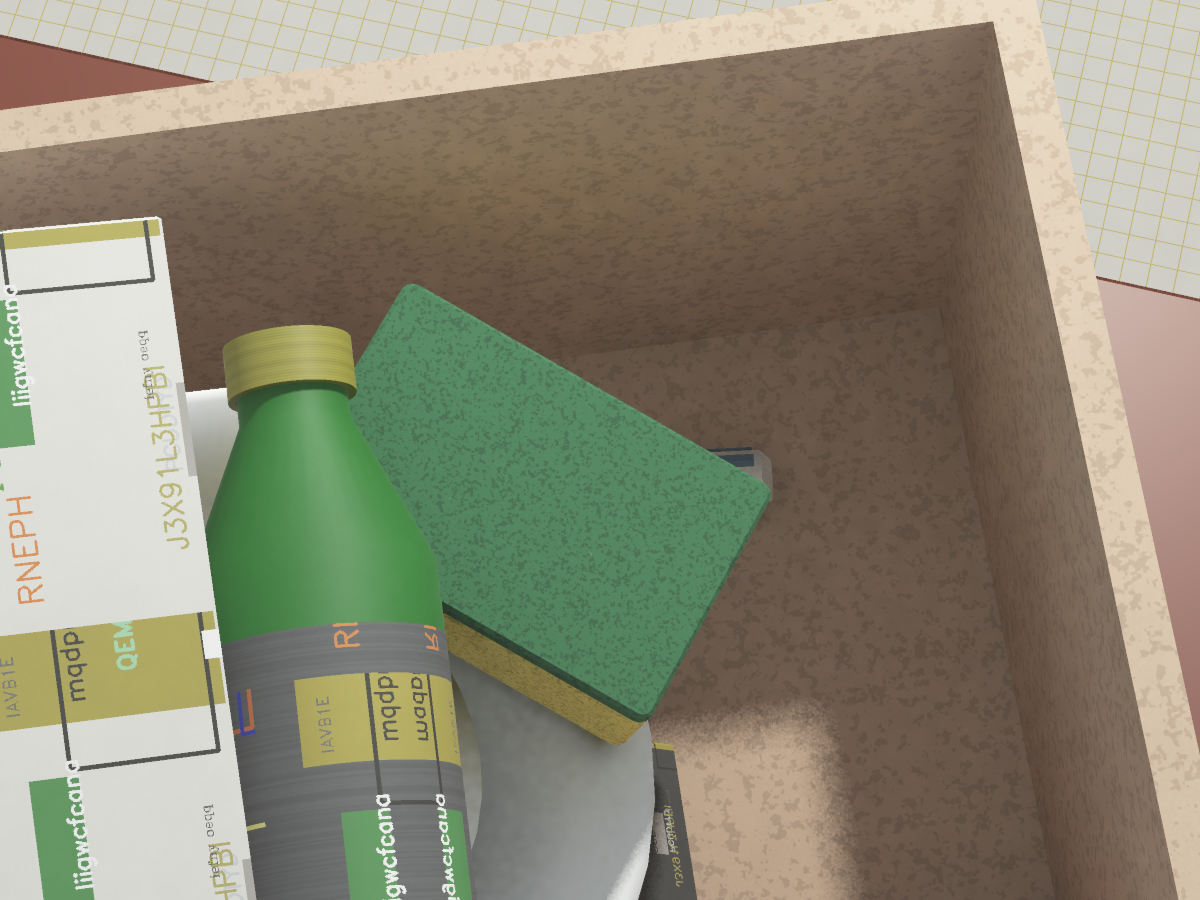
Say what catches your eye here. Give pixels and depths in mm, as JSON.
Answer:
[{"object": "bottle", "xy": [331, 642], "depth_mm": 746}]

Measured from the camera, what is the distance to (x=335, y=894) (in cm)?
73.3

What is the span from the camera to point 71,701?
2.292ft

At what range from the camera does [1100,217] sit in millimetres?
1916

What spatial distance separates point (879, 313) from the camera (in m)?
0.975

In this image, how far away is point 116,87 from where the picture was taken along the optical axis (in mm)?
1011

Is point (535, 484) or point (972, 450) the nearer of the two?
point (535, 484)

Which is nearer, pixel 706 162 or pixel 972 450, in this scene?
pixel 706 162

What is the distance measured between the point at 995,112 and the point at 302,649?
0.225 m

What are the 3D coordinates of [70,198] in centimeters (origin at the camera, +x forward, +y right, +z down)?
(83.9, -13.1, -6.2)

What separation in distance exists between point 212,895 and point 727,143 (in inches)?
10.33

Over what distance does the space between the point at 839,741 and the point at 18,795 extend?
300mm

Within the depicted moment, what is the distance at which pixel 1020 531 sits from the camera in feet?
2.905

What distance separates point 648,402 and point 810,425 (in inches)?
1.83

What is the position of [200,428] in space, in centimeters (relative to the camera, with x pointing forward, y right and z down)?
(83.8, -9.8, -0.5)

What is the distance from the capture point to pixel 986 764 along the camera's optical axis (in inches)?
36.44

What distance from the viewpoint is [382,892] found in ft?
2.409

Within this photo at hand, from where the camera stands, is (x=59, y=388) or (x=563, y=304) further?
(x=563, y=304)
